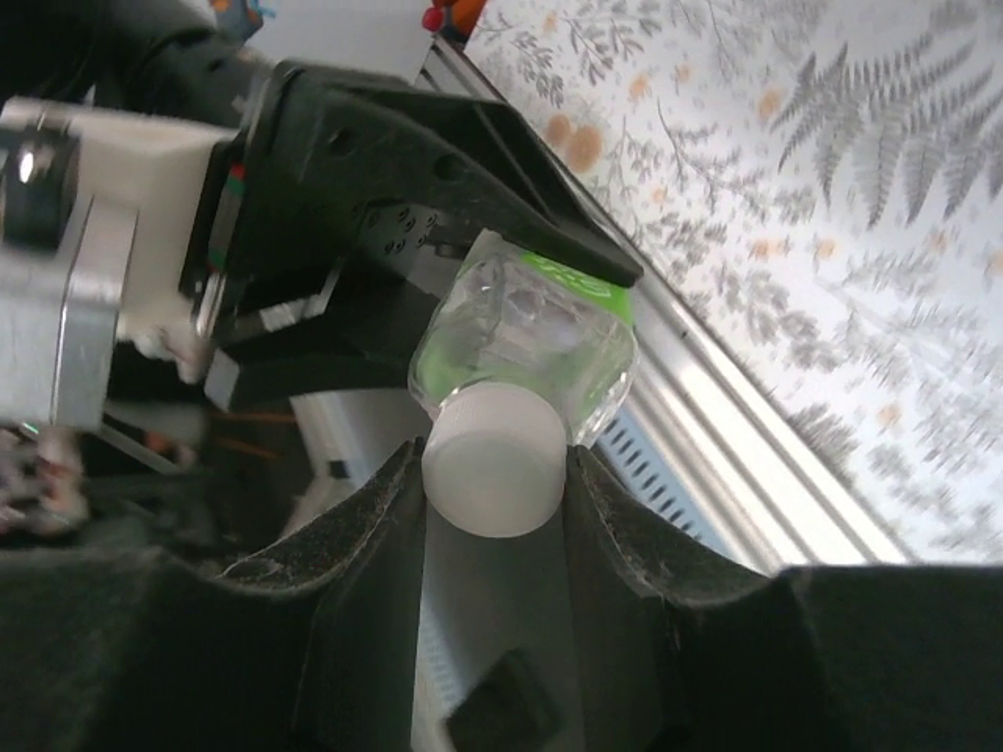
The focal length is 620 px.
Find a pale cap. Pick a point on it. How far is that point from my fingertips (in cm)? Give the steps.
Where the fingertips would meet: at (497, 453), depth ≈ 14.9 cm
Pale cap: at (492, 455), depth ≈ 13.0 cm
Forward = object depth − fingertip depth = 13.0 − 14.9 = -1.9 cm
Right of the fingertips ≈ -0.1 cm
Down from the fingertips ≈ -0.2 cm
Distance = √(forward² + right² + down²) = √((-1.9)² + (-0.1)² + (-0.2)²) = 1.9 cm
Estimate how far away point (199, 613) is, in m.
0.043
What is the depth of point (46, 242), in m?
0.113
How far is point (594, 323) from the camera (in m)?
0.172
